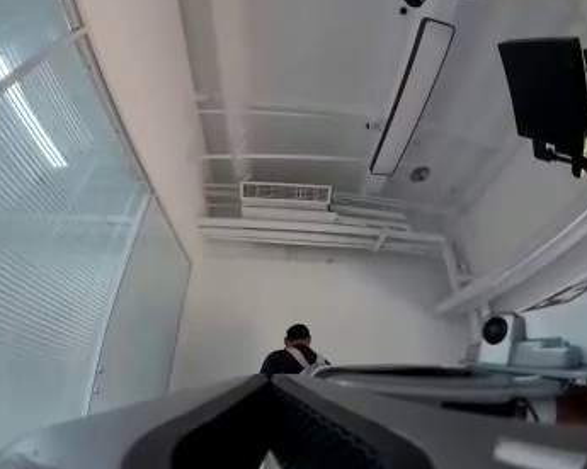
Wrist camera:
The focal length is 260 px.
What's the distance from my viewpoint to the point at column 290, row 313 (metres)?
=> 2.43
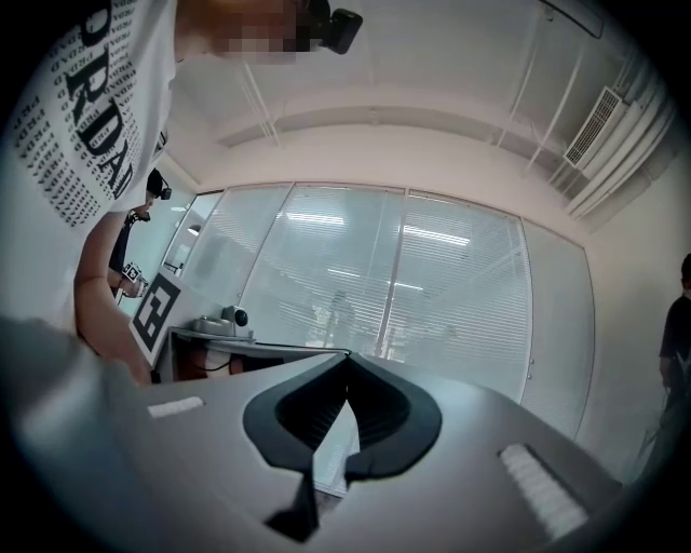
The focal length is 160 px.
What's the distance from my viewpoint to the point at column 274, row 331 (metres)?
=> 0.97
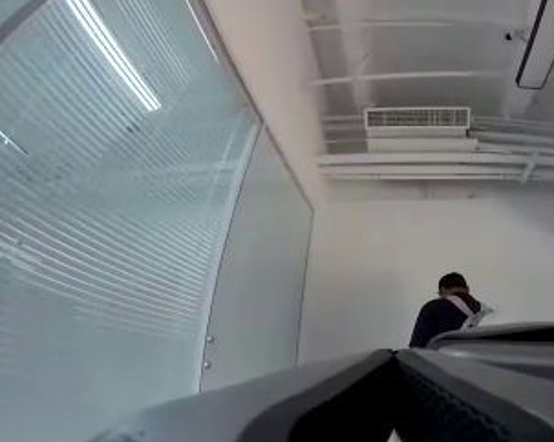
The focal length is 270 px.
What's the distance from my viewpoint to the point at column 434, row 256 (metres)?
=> 1.99
